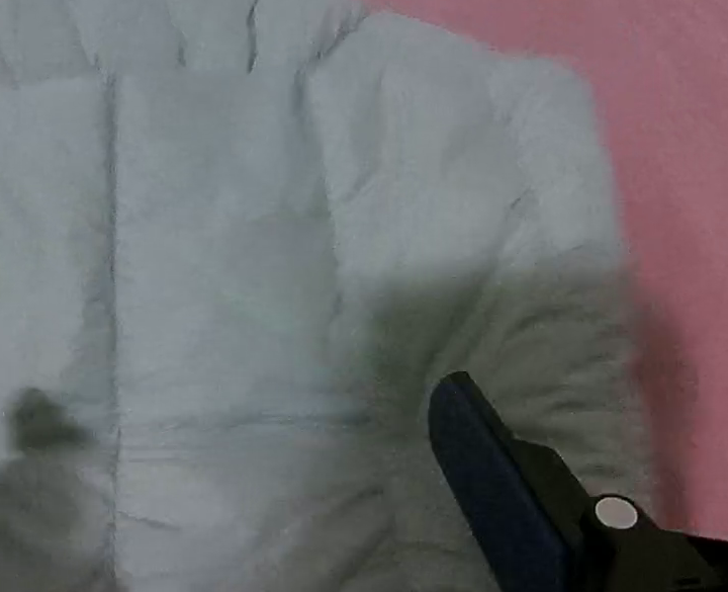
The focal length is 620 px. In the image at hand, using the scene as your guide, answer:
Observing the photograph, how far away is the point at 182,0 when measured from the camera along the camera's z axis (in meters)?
0.197

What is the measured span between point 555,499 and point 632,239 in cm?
14.5

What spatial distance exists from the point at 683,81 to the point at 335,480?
268 mm

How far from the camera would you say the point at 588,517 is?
7.8 cm

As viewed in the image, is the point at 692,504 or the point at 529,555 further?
the point at 692,504

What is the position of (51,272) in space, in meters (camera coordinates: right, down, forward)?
(-0.078, -0.005, 0.141)

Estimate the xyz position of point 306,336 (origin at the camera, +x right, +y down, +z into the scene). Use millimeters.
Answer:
(-14, 10, 151)

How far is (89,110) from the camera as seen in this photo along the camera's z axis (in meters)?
0.170

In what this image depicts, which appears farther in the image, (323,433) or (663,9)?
(663,9)

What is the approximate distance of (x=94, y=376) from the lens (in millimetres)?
131

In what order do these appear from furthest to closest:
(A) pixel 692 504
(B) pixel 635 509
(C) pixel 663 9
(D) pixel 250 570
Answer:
(C) pixel 663 9 > (A) pixel 692 504 > (D) pixel 250 570 > (B) pixel 635 509

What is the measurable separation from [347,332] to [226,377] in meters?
0.032

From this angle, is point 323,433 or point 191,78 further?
point 191,78

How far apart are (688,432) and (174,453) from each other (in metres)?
0.145

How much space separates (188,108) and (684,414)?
0.180 metres

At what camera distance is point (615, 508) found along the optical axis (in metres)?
0.080

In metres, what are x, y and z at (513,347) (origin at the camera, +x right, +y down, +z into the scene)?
(0.037, 0.013, 0.151)

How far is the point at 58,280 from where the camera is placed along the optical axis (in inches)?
5.53

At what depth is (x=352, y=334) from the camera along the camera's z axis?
15.4 centimetres

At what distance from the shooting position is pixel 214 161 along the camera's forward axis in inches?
6.76

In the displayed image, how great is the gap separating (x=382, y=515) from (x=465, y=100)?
0.417 feet

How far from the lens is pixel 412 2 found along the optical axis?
25.9cm

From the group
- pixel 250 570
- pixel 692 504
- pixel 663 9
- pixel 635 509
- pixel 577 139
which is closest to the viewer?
pixel 635 509
